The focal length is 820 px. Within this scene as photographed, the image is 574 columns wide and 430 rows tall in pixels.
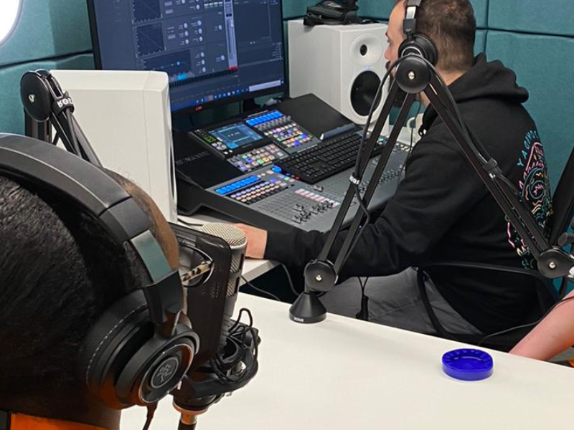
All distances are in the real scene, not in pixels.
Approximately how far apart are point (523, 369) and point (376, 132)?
0.43m

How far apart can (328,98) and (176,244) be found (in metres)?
1.92

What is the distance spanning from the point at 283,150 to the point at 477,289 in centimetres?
66

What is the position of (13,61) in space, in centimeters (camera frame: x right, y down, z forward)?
(-62, -35, 189)

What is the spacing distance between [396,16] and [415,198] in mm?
626

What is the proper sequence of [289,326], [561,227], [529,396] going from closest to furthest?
[529,396] → [289,326] → [561,227]

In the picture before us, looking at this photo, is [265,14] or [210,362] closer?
[210,362]

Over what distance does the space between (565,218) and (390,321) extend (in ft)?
1.54

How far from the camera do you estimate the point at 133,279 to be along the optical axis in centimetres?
68

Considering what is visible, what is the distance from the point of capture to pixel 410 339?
4.49ft

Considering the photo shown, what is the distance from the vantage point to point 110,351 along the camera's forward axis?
2.14 feet

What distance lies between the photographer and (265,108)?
7.93ft

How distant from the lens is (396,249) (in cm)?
173

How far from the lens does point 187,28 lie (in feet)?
7.00

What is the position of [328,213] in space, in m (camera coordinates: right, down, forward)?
(0.10, 0.00, 1.89)

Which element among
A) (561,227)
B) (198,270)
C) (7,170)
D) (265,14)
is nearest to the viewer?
(7,170)

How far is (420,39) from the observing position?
4.11 ft

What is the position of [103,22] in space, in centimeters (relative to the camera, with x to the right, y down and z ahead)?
(-43, -45, 193)

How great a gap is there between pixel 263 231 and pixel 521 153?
1.94ft

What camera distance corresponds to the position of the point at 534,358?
1.57 metres

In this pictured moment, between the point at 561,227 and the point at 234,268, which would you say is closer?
the point at 234,268

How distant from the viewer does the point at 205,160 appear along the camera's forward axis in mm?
2040

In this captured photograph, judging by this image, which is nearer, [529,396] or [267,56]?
[529,396]
